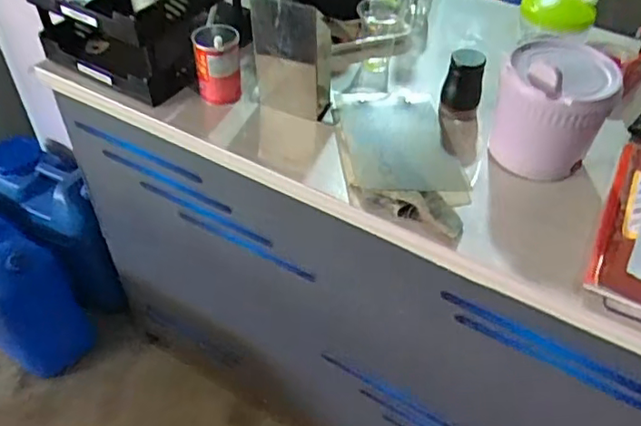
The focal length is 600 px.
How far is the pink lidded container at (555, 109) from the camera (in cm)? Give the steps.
Edge pixels: (553, 37), (553, 181)
Real span ≈ 19.2 cm
Apparent span = 181 - 37 = 144 px
Depth = focal length × real span / apparent span = 600 × 19.2 / 144 = 80.0 cm
